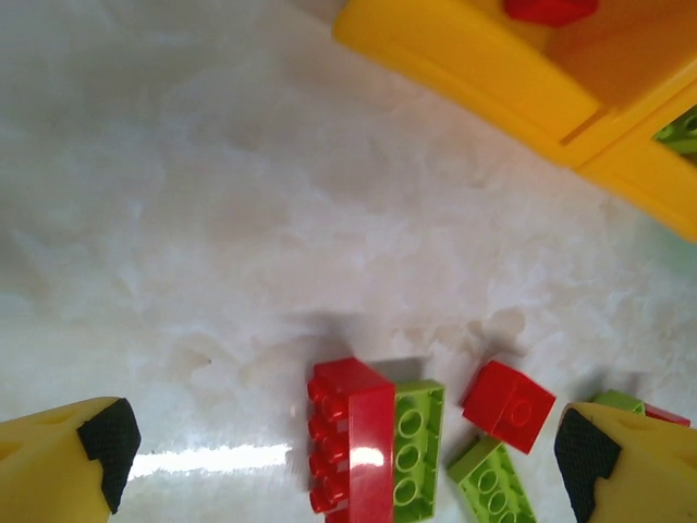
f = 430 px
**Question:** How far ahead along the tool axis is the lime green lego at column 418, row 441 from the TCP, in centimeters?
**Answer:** In the gripper's forward direction, the gap from the tips to the lime green lego at column 418, row 441 measures 7.1 cm.

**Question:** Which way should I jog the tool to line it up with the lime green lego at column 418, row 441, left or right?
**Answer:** To grasp the lime green lego at column 418, row 441, the jaws have to slide right.

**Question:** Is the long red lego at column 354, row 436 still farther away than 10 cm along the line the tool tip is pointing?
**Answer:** nope

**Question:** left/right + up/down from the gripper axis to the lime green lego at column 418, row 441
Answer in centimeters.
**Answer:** To line the gripper up with the lime green lego at column 418, row 441 in its own frame, it should move 3.4 cm to the right and 8.6 cm down.

